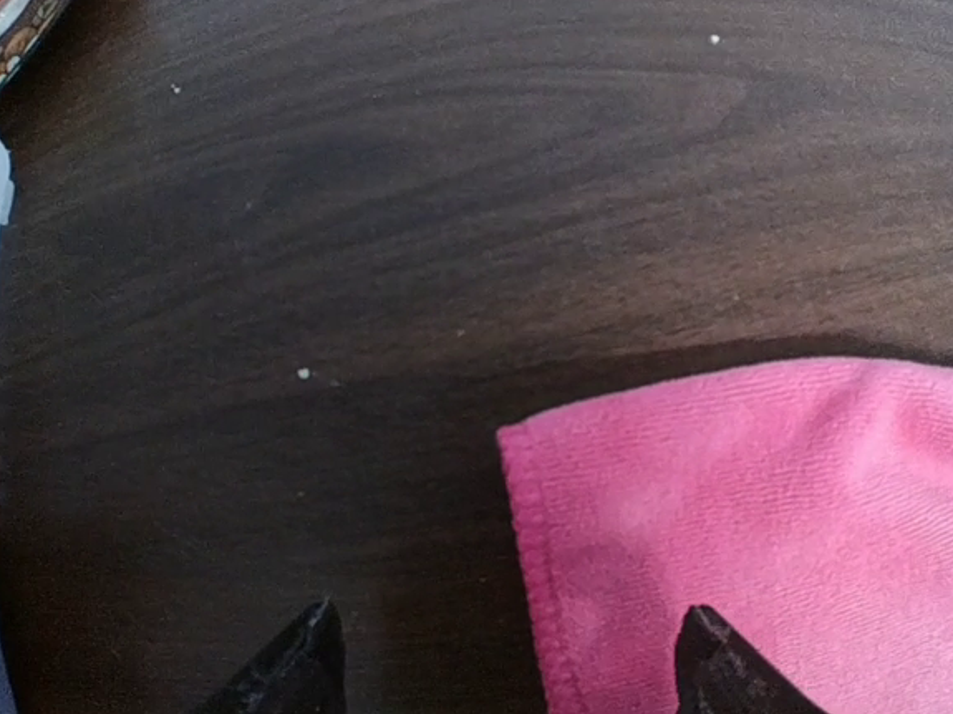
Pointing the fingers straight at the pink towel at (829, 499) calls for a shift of 6.7 cm to the right and 1.6 cm up.
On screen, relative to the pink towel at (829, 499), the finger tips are lower.
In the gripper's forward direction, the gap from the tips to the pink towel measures 1.7 cm.
